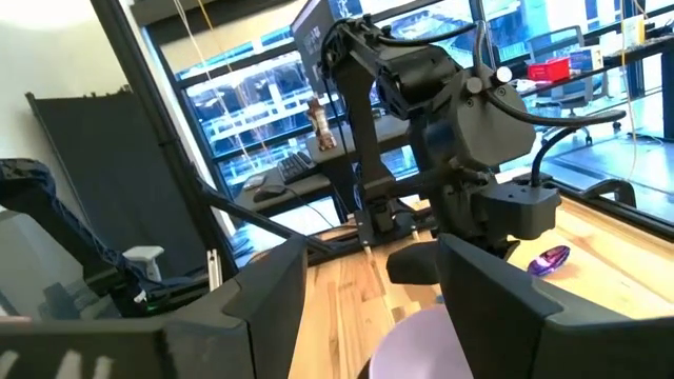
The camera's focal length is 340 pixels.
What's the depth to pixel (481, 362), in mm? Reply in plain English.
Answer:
The distance from the camera to pixel (481, 362) is 79 mm.
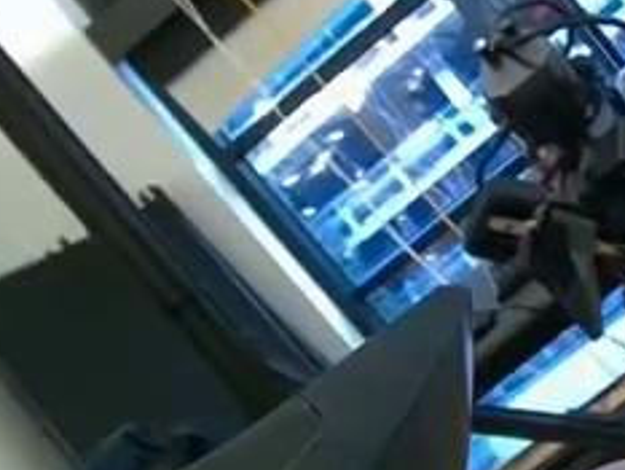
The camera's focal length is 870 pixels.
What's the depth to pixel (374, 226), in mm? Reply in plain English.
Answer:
The distance from the camera to pixel (374, 226) is 3952 mm.
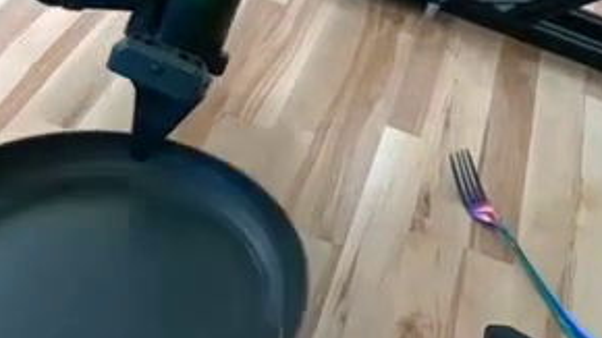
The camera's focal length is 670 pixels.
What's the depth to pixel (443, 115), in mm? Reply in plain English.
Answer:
The distance from the camera to pixel (443, 115) is 622 mm.
